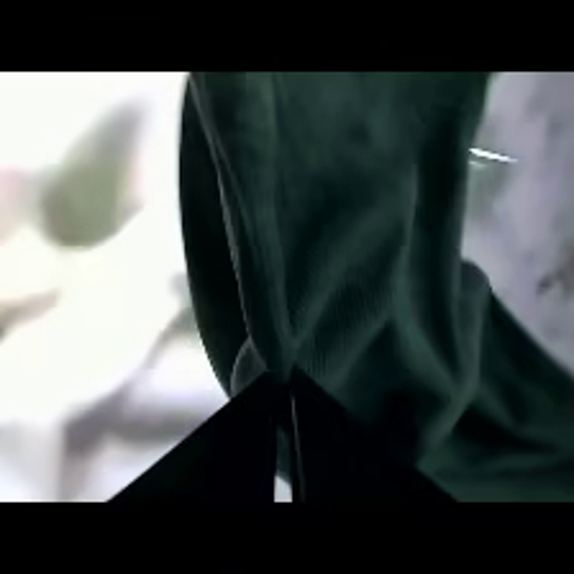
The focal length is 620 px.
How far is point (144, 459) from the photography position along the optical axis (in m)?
0.327

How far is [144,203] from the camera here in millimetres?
308

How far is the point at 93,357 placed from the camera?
1.009 feet

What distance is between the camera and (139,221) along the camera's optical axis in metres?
0.308

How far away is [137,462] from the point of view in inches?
12.79

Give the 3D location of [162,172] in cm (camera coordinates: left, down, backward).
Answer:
(5.3, -6.3, -31.0)

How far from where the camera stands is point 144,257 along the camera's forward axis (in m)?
0.313

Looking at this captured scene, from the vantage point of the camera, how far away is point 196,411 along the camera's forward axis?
342mm

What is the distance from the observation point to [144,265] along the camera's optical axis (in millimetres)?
314

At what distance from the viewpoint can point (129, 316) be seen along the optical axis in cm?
31.3
